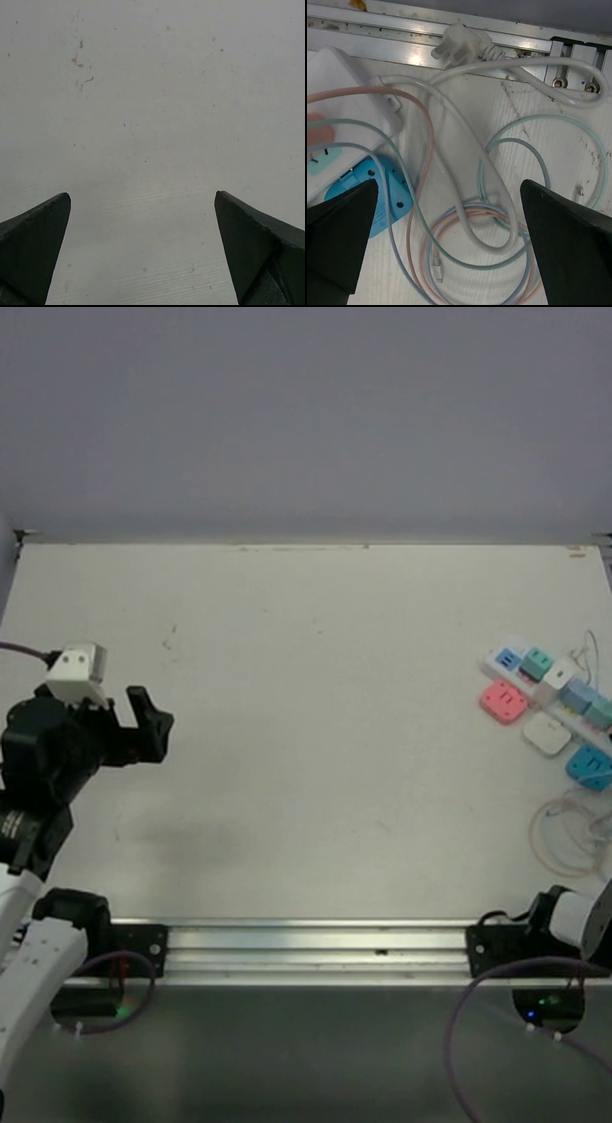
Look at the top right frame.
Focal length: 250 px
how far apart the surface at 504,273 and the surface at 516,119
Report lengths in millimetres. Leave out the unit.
149

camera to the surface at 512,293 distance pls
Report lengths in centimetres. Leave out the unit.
24.6

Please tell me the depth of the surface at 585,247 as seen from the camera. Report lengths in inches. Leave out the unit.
3.2

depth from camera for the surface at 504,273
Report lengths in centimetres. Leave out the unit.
24.2

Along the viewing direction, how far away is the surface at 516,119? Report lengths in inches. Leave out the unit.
8.4

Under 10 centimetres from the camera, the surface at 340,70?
No.

